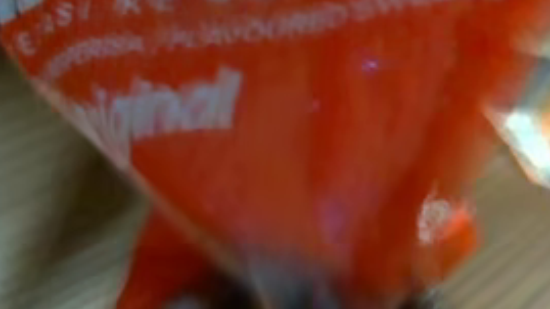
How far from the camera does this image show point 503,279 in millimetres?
239

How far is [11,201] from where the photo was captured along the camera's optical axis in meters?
0.147

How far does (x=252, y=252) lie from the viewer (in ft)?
0.274

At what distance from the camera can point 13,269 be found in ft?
0.498

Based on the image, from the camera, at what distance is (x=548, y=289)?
0.255 metres

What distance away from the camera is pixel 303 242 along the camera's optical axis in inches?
3.25

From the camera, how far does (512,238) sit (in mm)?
235

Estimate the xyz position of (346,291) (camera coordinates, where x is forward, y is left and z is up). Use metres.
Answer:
(0.081, -0.009, -0.016)

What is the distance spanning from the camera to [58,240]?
15.5 cm

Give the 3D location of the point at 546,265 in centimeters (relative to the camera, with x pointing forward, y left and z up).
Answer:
(25.0, -10.2, -4.1)

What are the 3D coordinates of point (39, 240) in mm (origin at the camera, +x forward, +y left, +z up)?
(153, 52, -19)

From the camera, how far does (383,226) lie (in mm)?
82
